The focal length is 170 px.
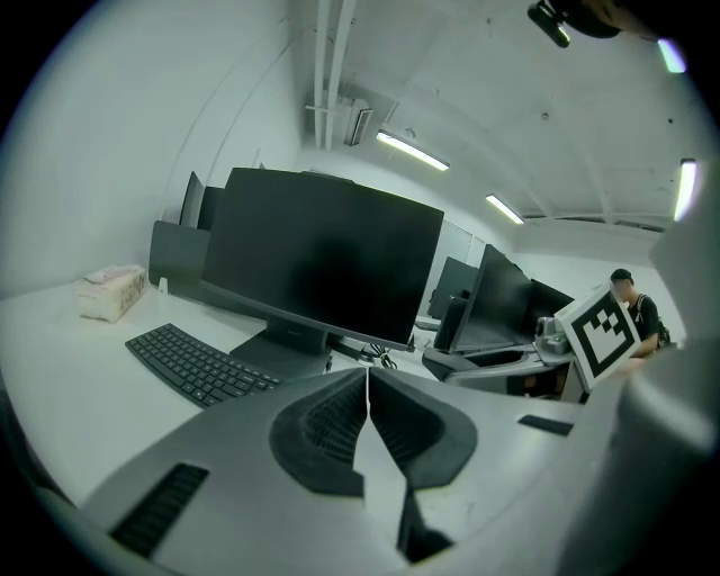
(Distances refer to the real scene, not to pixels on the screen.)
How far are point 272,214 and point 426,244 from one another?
0.343 m

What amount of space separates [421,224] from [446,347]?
0.569m

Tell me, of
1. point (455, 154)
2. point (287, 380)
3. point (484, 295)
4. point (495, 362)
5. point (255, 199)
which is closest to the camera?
point (495, 362)

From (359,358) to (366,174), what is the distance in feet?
10.039

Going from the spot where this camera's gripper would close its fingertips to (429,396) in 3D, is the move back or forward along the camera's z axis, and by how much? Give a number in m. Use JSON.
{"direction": "back", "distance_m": 0.045}

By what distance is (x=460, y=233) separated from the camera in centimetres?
323.2

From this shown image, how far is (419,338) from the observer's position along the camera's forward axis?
80.3cm

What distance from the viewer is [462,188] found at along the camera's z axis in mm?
3022

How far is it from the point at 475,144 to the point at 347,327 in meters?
3.591

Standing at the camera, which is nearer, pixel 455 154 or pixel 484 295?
pixel 484 295

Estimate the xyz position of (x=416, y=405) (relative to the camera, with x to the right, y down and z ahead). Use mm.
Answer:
(23, 52, 63)

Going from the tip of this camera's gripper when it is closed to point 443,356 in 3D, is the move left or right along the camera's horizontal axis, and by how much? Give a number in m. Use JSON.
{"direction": "right", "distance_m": 0.082}

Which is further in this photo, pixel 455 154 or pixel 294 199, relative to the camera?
pixel 455 154

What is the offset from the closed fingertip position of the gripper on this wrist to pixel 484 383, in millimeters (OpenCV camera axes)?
(100, 33, 12)

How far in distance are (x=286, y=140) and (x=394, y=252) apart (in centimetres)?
251.1

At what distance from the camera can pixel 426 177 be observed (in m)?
2.844

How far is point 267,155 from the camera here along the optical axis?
140.4cm

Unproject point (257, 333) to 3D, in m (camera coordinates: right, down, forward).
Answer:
(-0.311, 0.137, 0.438)

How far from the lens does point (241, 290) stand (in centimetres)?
34.7

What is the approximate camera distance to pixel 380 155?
2.614 metres

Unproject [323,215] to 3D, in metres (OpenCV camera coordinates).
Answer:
(-0.085, -0.150, 0.335)

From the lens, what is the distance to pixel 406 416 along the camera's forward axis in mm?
68

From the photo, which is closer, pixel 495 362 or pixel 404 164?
pixel 495 362

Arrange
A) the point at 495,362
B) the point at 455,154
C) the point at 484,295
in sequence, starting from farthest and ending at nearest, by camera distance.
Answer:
the point at 455,154 > the point at 484,295 > the point at 495,362

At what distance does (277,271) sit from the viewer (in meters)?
0.344

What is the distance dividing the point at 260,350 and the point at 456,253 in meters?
3.766

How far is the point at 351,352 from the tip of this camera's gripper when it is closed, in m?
0.406
